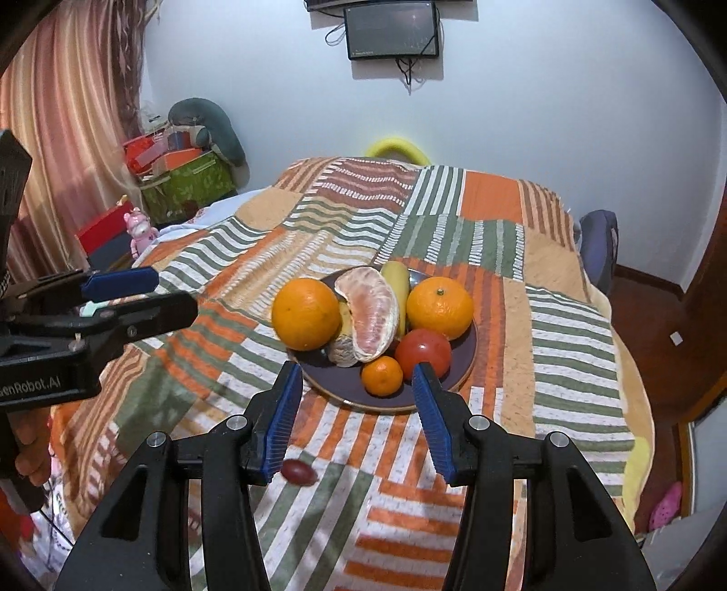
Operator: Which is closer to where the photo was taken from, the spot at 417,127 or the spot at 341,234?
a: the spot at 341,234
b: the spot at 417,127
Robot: a
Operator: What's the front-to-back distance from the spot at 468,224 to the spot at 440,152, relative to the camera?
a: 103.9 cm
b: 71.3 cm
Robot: b
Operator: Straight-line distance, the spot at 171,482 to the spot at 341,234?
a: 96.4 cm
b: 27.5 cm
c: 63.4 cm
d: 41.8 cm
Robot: d
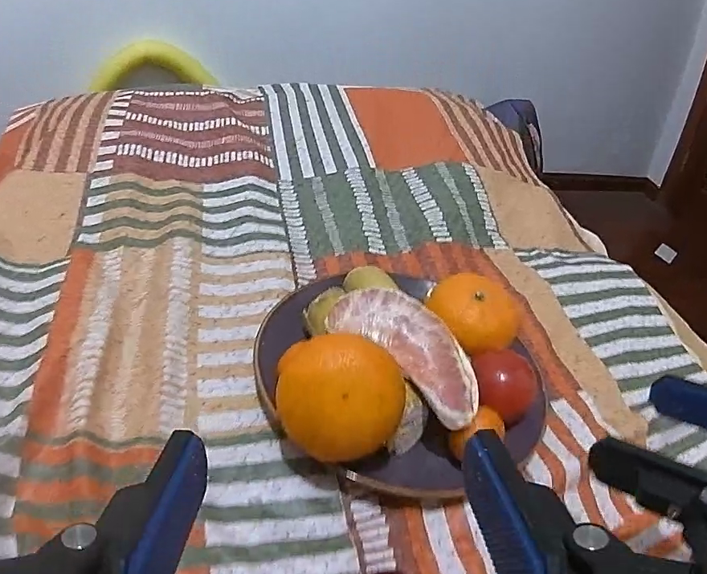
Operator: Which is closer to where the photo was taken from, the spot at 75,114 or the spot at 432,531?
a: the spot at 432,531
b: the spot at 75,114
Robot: a
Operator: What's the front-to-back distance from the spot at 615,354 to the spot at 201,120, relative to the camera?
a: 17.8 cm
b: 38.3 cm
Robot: a
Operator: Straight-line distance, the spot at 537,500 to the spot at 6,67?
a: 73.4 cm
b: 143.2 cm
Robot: b
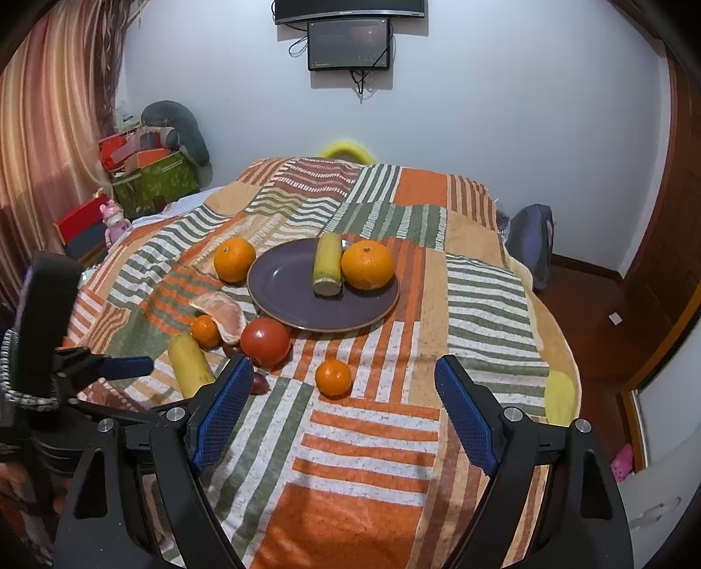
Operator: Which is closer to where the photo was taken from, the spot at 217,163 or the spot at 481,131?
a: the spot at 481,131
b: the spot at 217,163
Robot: a
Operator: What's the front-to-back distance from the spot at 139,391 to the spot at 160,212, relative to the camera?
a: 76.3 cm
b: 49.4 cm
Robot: a
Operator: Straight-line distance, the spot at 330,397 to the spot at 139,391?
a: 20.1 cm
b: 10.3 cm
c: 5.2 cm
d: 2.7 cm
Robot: a
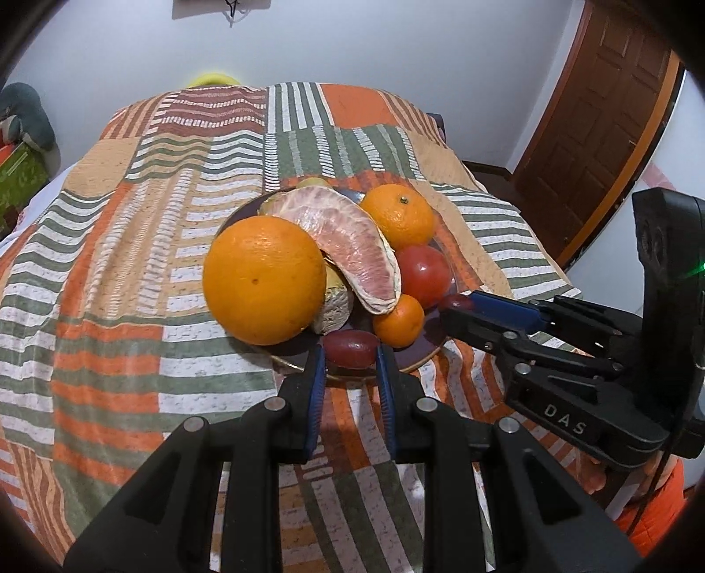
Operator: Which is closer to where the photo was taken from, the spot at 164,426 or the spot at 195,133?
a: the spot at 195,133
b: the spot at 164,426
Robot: b
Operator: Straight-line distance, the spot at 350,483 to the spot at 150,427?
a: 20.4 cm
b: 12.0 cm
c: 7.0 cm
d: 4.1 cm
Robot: b
